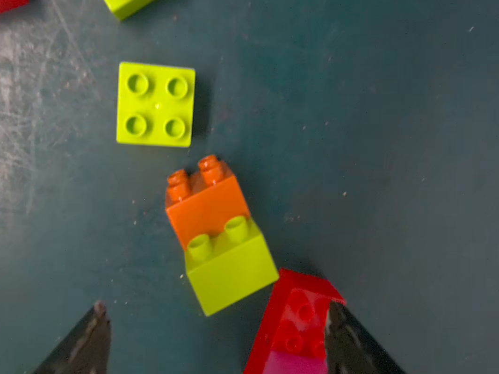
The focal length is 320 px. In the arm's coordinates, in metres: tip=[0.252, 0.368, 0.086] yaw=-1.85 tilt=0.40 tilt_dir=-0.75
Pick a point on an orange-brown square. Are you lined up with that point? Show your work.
Orange-brown square: at (206, 204)
Spot straight below the gripper: (194, 277)
Gap right in the picture ≈ 0.006 m
Gap up in the picture ≈ 0.025 m
Picture right, in the arm's axes = (cos(yaw), sin(yaw)) = (cos(-1.85), sin(-1.85)) = (-0.276, -0.961)
Picture up, in the arm's axes = (-sin(yaw), cos(yaw)) = (0.961, -0.276)
Move = gap right × picture right + gap up × picture up = 0.006 × (-0.276, -0.961) + 0.025 × (0.961, -0.276) = (0.022, -0.013) m
Goal = tip + move = (0.252, 0.368) + (0.022, -0.013) = (0.274, 0.355) m
Distance to move = √(0.022² + (-0.013)²) = 0.026 m
Lined up (within 0.02 m)? 0.026 ≥ 0.02, so no
